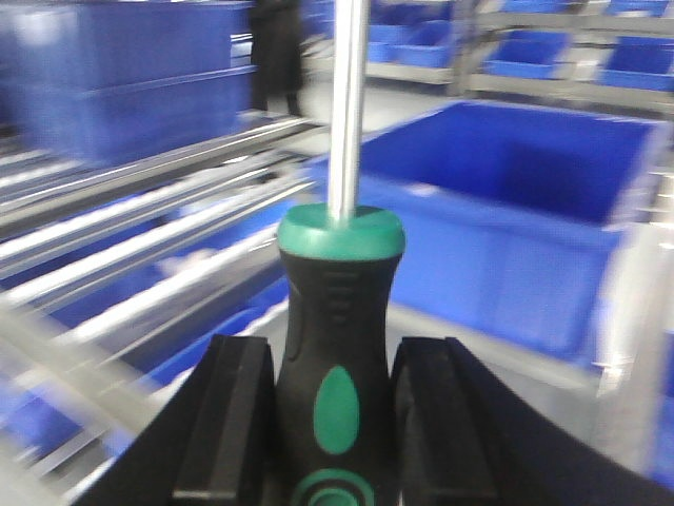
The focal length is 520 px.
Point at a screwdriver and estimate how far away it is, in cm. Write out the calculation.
Position in the image: (342, 247)
Endpoints: (281, 252), (401, 254)
Size in the image = √((401 - 281)² + (254 - 252)²) = 120 px
Physical size ≈ 2.4 cm
Distance = focal length × physical size / size in the image = 520 × 2.4 / 120 = 10.4 cm
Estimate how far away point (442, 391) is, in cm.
9.2
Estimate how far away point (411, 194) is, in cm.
54.2
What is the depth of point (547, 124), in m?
0.87
